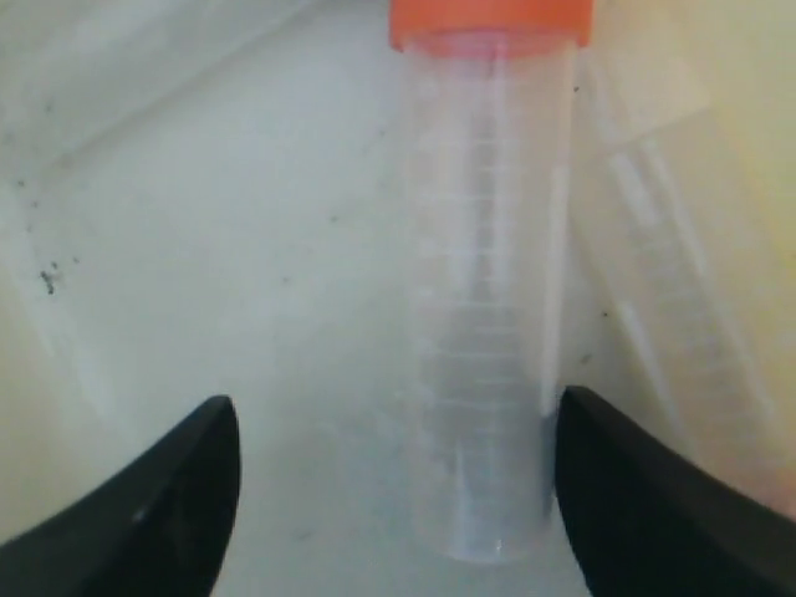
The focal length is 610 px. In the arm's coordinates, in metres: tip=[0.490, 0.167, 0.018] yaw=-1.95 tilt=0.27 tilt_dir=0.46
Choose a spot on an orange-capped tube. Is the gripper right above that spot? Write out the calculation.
Orange-capped tube: pixel (495, 453)
Where the gripper would land: (405, 407)
Error right in the image: about 0.020 m
Error up in the image: about -0.007 m
Image right, in the arm's axes = (cos(yaw), sin(yaw)) = (cos(-1.95), sin(-1.95)) = (-0.370, -0.929)
Image up, in the arm's axes = (-sin(yaw), cos(yaw)) = (0.929, -0.370)
Move = error right * image right + error up * image up = 0.020 * (-0.370, -0.929) + (-0.007) * (0.929, -0.370) = (-0.014, -0.016) m
Goal = tip + move = (0.490, 0.167) + (-0.014, -0.016) = (0.476, 0.151) m
Distance to move = sqrt((-0.014)^2 + (-0.016)^2) = 0.021 m
Lined up (within 0.02 m)? 0.021 >= 0.02, so no
